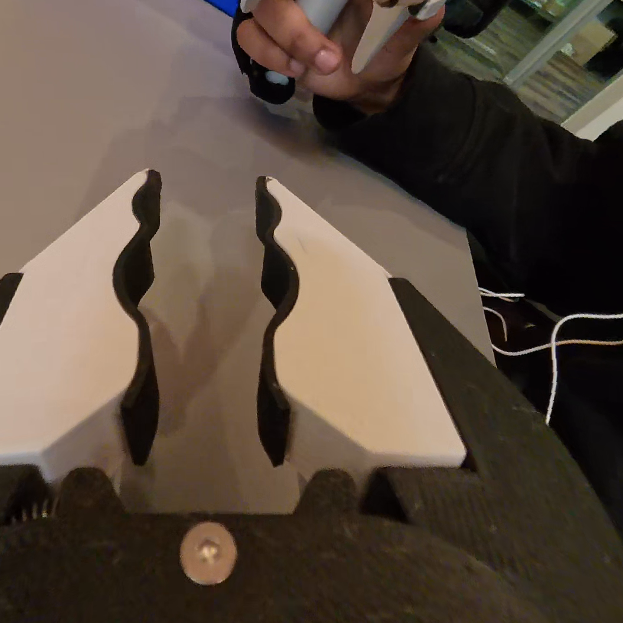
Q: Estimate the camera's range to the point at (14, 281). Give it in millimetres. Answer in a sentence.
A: The estimated depth of the point at (14, 281) from the camera is 83 millimetres.
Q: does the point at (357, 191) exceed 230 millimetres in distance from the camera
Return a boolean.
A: True
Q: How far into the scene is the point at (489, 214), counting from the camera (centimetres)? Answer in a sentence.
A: Along the camera's viewing axis, the point at (489, 214) is 36.2 centimetres out.
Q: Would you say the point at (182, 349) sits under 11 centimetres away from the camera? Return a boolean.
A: False
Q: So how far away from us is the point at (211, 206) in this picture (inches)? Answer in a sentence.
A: In this image, the depth of the point at (211, 206) is roughly 9.3 inches.
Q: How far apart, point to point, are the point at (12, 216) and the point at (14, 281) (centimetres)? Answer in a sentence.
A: From the point at (12, 216) to the point at (14, 281) it is 10.9 centimetres.
